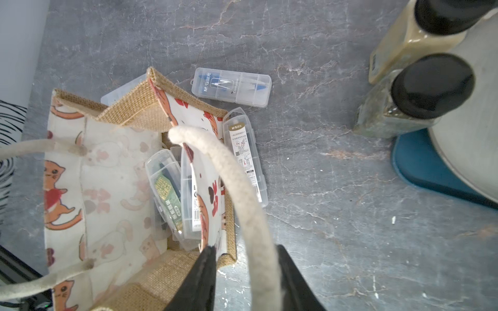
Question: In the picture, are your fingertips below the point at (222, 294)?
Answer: No.

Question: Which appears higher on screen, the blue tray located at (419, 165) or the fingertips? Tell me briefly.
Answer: The blue tray located at (419, 165) is higher in the photo.

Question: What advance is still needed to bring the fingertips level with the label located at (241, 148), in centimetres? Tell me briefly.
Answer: Estimated 17.2 centimetres.

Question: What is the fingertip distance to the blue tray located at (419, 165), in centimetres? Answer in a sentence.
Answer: Distance is 23.6 centimetres.

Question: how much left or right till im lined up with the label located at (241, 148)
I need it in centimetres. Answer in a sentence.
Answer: That's 0.7 centimetres left.

